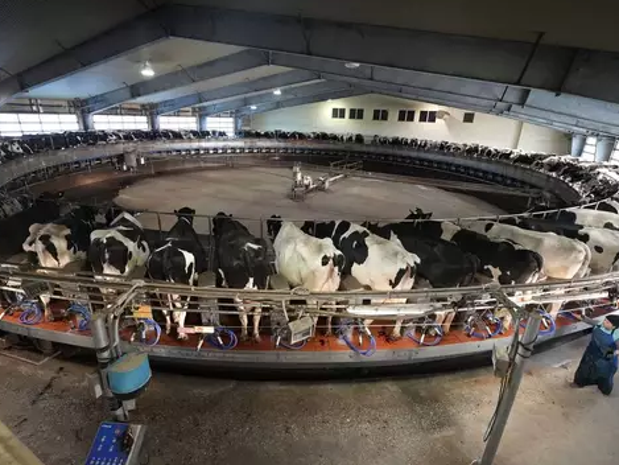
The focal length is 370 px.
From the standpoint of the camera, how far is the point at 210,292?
3.47 m

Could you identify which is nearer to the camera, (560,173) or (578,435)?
(578,435)

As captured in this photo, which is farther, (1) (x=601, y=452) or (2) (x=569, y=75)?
(2) (x=569, y=75)

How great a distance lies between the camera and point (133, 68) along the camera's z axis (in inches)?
579

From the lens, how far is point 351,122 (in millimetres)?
27624

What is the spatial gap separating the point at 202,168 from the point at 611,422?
16795mm

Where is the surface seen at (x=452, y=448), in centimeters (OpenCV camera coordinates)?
(163, 247, 426)

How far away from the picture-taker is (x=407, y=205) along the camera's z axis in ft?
42.6

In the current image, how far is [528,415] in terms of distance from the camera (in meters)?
4.78

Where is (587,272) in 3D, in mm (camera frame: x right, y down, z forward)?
(4540, 664, 6203)

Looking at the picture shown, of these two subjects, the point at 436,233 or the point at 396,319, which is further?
the point at 436,233

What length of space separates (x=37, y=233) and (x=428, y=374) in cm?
627

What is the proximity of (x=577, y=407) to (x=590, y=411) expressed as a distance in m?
0.15

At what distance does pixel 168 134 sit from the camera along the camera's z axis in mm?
20506

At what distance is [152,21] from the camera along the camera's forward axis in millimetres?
9292

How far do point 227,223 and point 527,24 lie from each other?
573cm

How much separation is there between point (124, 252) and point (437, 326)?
4.66m

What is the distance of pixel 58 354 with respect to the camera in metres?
5.31

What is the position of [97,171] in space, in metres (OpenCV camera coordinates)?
(-9.06, -2.60, 15.65)

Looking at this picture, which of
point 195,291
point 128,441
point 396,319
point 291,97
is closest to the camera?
point 128,441

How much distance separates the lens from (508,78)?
678 cm

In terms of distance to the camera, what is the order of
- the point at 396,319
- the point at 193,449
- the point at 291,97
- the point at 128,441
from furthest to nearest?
the point at 291,97 > the point at 396,319 > the point at 193,449 > the point at 128,441

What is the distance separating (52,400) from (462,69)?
27.6 feet
